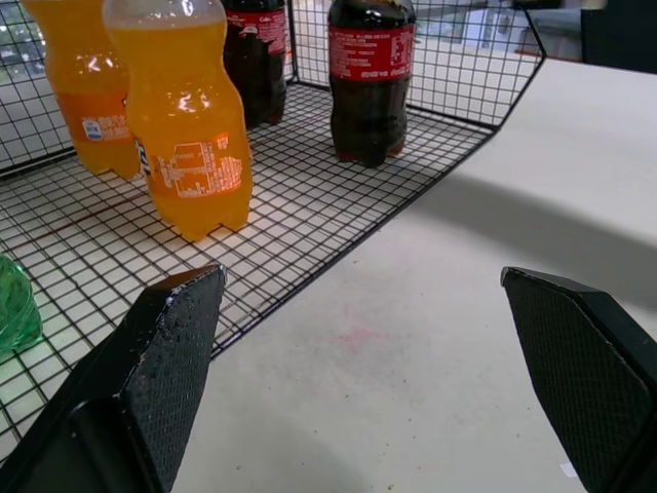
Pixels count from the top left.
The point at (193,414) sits 81 mm from the camera.
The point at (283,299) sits 209 mm from the camera.
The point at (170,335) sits 71 mm from the camera.
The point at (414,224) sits 260 mm from the camera.
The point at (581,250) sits 239 mm from the camera.
